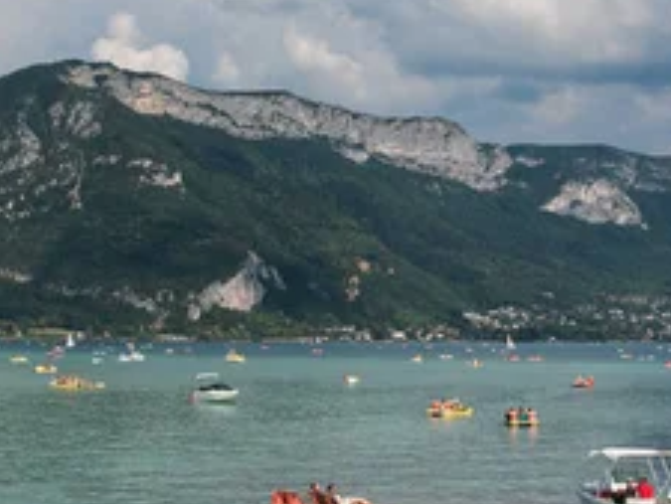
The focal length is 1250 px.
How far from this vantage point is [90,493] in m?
62.6

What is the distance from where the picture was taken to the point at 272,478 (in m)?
71.5

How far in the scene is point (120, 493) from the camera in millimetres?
63009

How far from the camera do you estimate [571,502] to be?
63936mm
